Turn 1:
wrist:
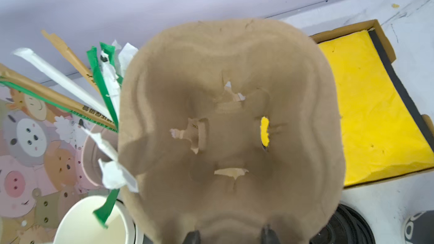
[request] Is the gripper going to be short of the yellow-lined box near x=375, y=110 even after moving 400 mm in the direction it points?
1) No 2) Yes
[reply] 1
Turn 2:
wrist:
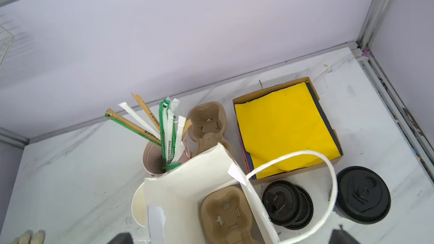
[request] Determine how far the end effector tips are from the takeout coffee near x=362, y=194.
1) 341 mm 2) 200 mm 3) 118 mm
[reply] 1
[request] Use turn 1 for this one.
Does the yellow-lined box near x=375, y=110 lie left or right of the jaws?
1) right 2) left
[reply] 1
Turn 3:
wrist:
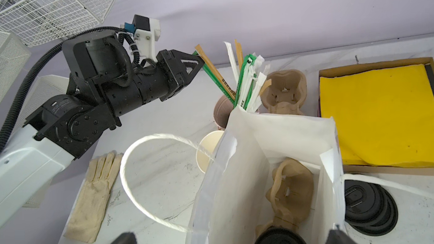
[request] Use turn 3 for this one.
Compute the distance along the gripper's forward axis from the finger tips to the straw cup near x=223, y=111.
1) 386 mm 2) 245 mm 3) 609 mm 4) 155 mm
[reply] 1
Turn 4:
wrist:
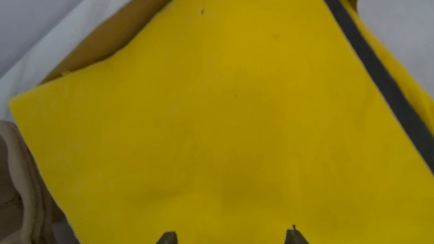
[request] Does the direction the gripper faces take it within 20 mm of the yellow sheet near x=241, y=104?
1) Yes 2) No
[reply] 2
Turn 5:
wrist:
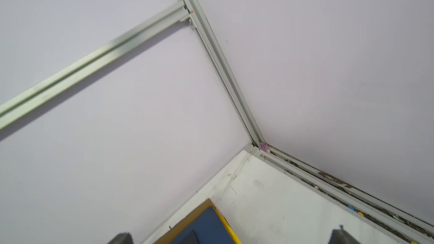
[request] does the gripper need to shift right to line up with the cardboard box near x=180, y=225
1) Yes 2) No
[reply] 2
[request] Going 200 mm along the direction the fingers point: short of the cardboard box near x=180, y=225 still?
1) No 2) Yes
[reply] 2
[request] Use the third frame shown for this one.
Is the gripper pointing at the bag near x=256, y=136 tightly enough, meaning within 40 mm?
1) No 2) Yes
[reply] 1
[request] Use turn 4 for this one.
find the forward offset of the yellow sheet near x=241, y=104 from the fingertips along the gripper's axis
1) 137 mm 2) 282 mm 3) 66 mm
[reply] 3
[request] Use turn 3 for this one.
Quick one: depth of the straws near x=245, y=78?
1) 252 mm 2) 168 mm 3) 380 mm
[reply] 3
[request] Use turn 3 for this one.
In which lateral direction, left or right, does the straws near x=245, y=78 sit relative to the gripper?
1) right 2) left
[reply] 1
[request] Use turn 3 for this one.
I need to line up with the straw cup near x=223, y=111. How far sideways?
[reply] 7 mm left
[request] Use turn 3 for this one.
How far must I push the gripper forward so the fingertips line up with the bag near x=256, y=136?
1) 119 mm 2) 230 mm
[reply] 2
